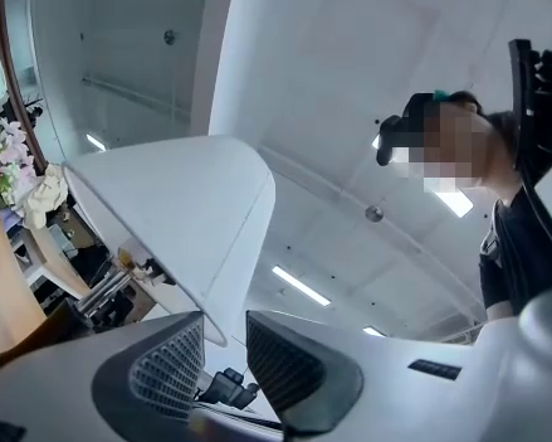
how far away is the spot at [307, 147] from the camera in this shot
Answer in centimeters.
about 247.9 centimeters
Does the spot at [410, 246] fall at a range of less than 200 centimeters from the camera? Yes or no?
no
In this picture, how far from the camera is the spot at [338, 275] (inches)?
about 139.1 inches
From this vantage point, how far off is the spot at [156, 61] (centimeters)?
about 210.0 centimeters
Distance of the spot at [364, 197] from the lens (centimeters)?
about 257.7 centimeters
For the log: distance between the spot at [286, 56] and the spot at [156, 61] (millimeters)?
about 2128 millimeters
